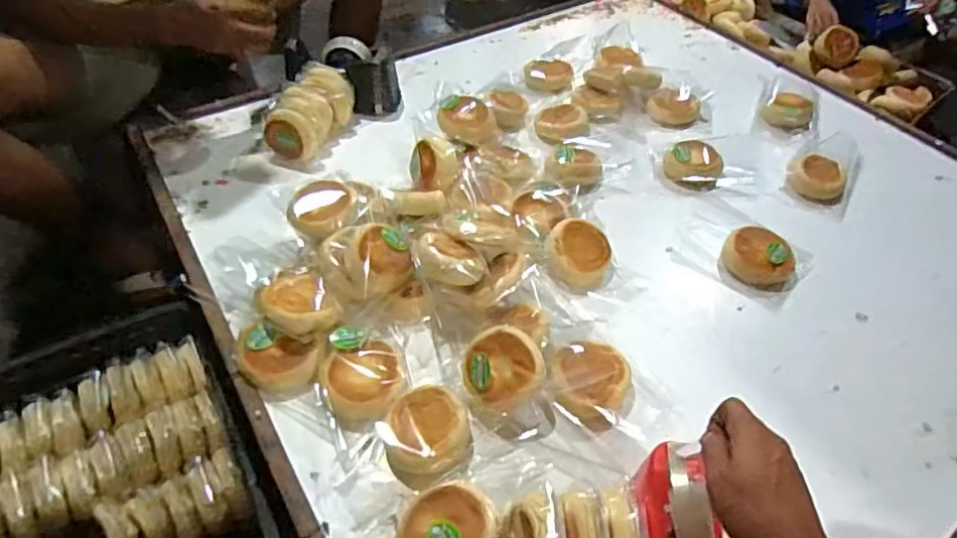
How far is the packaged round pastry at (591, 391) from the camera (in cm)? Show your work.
Edge pixels: (590, 340), (591, 430)
Actual size ≈ 10.4 cm
Size in the image = √((591 - 590)² + (430 - 340)²) = 90 px
Focal length ≈ 600 px
Depth = focal length × actual size / size in the image = 600 × 10.4 / 90 = 69.3 cm
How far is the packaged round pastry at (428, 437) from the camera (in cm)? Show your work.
Edge pixels: (424, 384), (424, 489)
Actual size ≈ 11.0 cm
Size in the image = 489 - 384 = 105 px
Depth = focal length × actual size / size in the image = 600 × 11.0 / 105 = 62.9 cm
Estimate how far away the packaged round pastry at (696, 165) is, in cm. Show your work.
Edge pixels: (661, 164), (723, 164)
Actual size ≈ 10.4 cm
Size in the image = 723 - 661 = 62 px
Depth = focal length × actual size / size in the image = 600 × 10.4 / 62 = 100.6 cm
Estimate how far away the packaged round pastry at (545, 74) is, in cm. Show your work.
Edge pixels: (523, 76), (573, 76)
Actual size ≈ 9.8 cm
Size in the image = 573 - 523 = 50 px
Depth = focal length × actual size / size in the image = 600 × 9.8 / 50 = 117.6 cm
